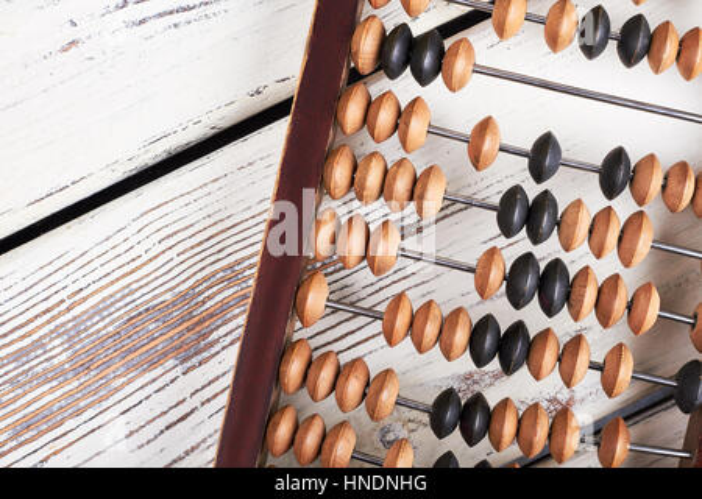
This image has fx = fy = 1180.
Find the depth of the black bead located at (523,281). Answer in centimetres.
49.7 centimetres.
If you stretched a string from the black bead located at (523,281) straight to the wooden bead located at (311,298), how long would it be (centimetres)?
9.0 centimetres.
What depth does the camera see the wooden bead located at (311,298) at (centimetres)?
49.8 centimetres.
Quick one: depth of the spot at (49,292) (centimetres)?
55.6 centimetres.
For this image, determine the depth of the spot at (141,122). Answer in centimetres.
55.3 centimetres.
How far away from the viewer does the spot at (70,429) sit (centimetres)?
55.8 centimetres.
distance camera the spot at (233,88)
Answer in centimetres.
55.3 centimetres.
